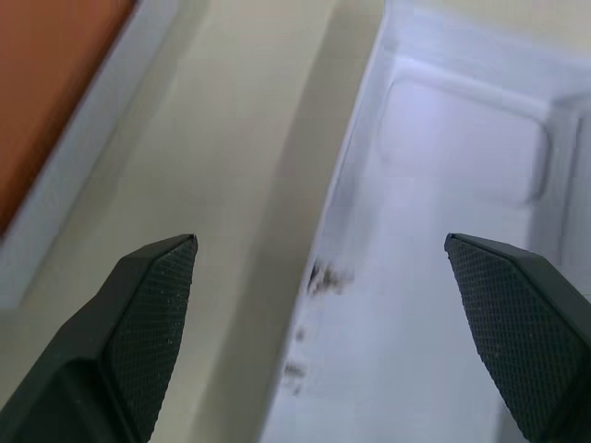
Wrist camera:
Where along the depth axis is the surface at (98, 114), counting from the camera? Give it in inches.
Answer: Looks like 5.9 in.
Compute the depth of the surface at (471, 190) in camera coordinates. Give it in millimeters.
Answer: The surface at (471, 190) sits about 166 mm away.
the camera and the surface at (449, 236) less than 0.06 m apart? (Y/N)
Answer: N.
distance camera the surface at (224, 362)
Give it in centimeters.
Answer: It's 13.5 cm away.
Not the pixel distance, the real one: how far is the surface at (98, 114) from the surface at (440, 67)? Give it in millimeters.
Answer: Somewhere around 159 mm.
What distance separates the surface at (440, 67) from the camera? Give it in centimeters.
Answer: Its depth is about 17.8 cm.
